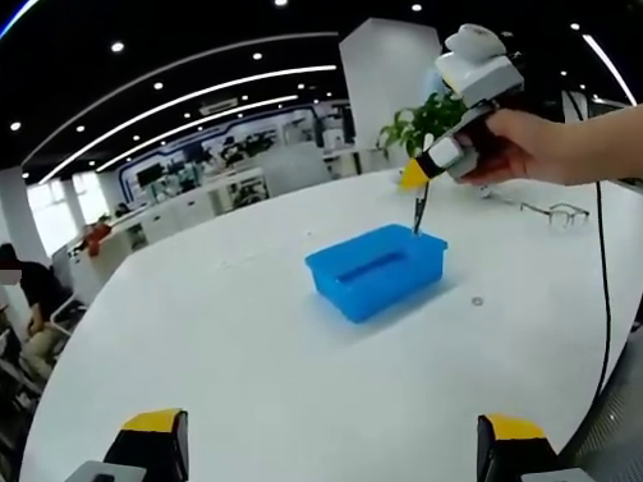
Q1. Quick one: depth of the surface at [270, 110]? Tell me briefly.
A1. 488.6 centimetres.

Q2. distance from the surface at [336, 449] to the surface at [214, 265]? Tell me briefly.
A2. Around 50.3 centimetres.

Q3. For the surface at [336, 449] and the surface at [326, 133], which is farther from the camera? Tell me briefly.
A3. The surface at [326, 133], by depth.

